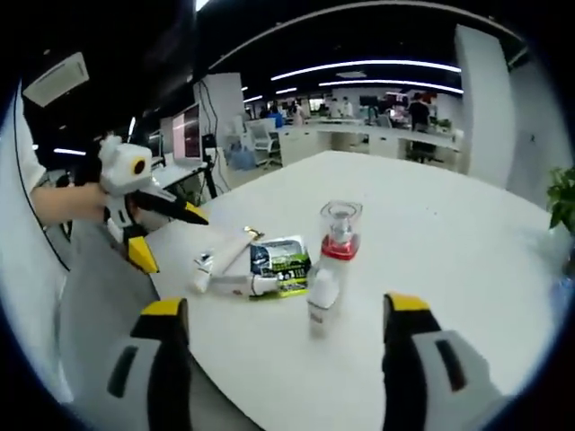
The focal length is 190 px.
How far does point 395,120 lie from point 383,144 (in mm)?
2681

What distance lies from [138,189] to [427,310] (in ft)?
1.130

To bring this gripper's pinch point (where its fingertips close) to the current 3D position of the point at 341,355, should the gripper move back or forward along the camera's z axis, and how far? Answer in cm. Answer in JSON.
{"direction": "forward", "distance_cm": 5.6}

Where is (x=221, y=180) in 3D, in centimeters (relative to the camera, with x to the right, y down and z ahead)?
(-80.3, -42.2, 223.8)

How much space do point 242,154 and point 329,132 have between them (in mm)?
1741

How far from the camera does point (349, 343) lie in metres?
0.196

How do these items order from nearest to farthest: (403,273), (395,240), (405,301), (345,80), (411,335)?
(411,335), (405,301), (403,273), (395,240), (345,80)

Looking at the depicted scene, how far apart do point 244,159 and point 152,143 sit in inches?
92.31

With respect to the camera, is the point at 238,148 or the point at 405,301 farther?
the point at 238,148

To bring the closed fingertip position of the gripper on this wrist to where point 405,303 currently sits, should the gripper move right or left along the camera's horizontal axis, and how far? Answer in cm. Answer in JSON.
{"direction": "right", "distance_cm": 5.2}

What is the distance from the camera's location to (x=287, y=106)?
193.83 inches

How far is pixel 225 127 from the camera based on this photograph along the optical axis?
4.146 m

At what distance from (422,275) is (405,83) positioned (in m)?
6.129

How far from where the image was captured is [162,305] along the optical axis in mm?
81

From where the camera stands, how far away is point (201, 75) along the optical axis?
11.290ft

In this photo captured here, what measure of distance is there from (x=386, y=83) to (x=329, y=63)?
6.254 feet

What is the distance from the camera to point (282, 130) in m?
3.011

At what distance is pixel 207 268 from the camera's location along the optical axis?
12.61 inches

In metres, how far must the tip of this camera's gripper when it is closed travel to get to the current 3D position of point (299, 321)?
0.151

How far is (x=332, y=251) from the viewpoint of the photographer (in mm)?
184

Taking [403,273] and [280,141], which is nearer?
[403,273]

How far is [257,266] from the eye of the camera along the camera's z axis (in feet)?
1.146

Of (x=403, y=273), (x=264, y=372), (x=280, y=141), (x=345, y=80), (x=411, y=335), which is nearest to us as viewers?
(x=411, y=335)

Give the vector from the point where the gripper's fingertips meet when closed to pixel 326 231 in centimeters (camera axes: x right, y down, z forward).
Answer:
(3.1, -3.8, 6.5)

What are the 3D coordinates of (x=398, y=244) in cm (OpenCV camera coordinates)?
(23.9, 6.4, 34.5)

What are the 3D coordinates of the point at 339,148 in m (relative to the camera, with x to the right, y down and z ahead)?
(0.933, -1.158, 3.072)

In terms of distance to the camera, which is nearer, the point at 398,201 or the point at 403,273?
the point at 403,273
